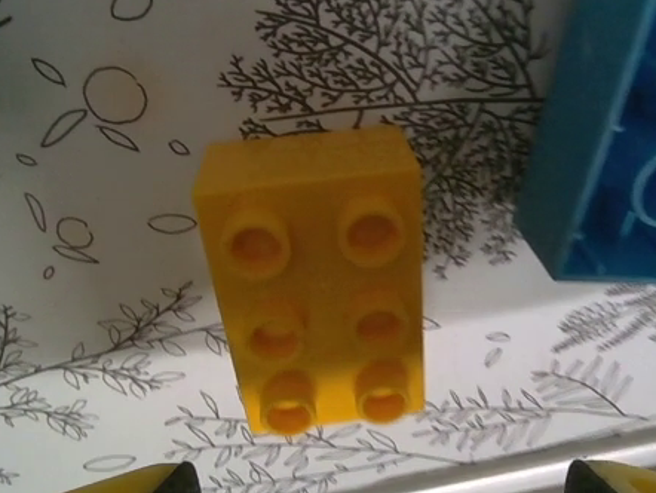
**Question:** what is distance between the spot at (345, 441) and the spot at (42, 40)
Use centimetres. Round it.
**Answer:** 10

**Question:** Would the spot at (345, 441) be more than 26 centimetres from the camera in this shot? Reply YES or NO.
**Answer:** NO

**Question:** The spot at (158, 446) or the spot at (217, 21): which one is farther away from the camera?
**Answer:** spot at (158, 446)

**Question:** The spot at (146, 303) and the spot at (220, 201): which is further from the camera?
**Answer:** spot at (146, 303)

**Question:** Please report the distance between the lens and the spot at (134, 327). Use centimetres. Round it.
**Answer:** 11

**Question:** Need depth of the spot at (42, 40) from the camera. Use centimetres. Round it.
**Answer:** 9

